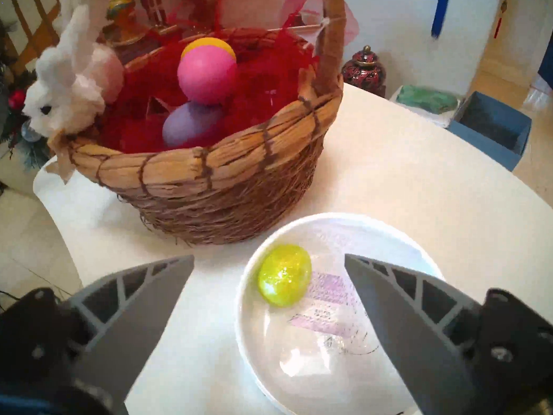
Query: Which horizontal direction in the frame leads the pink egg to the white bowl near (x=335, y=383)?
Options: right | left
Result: right
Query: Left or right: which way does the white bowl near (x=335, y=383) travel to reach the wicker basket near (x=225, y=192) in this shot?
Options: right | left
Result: left
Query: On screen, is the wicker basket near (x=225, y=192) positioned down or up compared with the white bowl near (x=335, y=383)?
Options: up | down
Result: up
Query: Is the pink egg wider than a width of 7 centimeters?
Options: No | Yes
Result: No
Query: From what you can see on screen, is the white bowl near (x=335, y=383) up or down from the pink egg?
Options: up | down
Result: down
